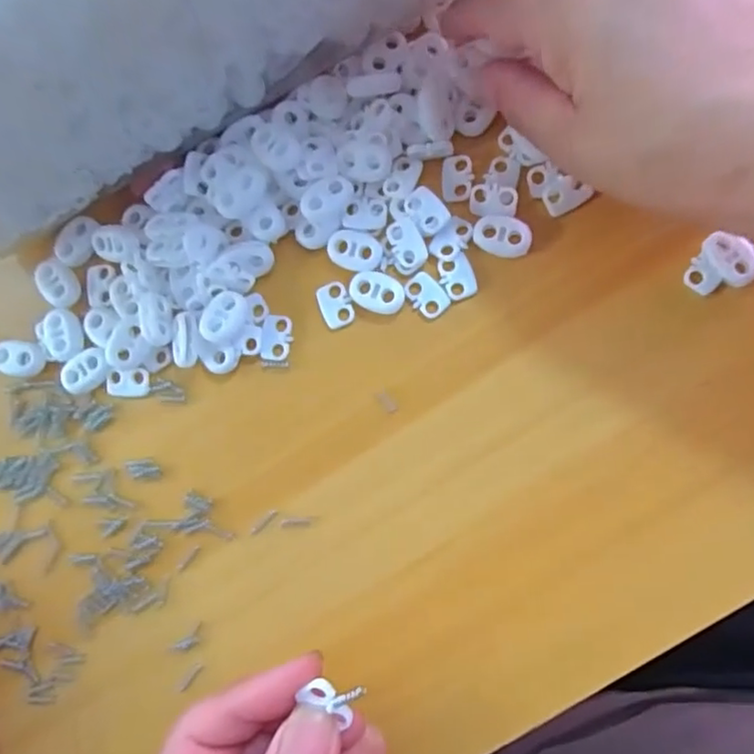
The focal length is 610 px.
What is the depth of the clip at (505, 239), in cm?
23.6
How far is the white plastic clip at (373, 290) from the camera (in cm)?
24.1
